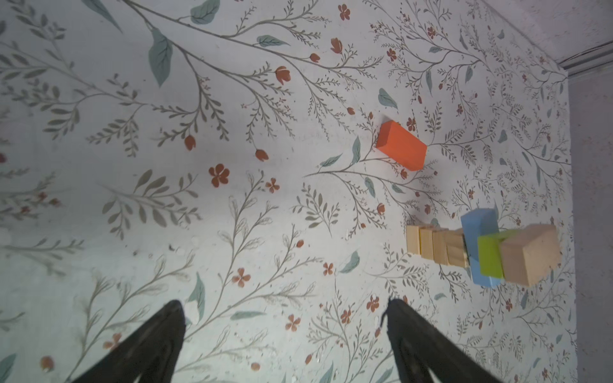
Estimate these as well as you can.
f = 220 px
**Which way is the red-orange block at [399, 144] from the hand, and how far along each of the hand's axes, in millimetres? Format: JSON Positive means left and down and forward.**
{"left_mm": -123, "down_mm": -23, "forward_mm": 169}

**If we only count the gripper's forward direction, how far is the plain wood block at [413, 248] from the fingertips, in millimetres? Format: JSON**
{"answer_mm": 128}

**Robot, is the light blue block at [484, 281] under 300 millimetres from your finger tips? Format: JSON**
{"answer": true}

